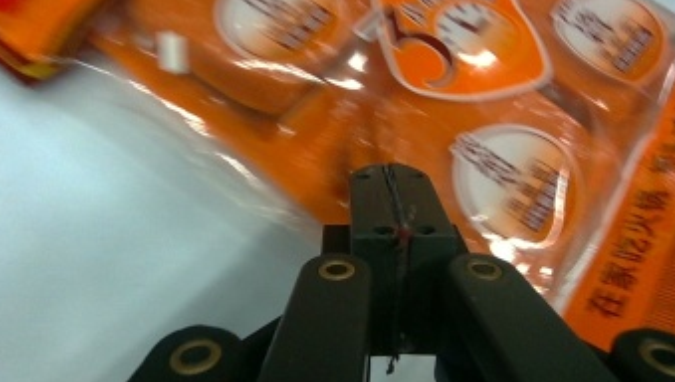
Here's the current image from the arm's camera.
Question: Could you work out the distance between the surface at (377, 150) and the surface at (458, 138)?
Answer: 0.7 inches

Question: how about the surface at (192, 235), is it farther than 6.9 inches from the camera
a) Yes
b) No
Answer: b

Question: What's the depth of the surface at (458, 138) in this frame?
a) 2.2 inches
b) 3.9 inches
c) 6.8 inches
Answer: b

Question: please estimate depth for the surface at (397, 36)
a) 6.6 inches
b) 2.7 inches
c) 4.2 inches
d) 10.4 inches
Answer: c

